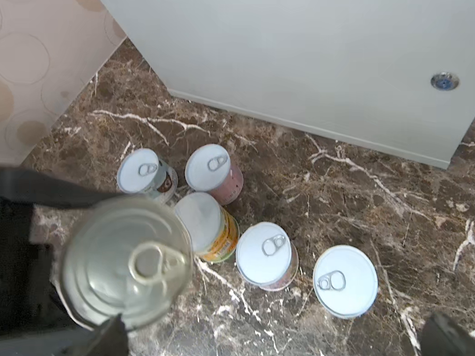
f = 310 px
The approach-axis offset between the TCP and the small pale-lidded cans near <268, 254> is 9.4 inches.
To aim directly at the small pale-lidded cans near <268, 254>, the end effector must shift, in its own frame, down.
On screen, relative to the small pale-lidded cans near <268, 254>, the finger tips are lower.
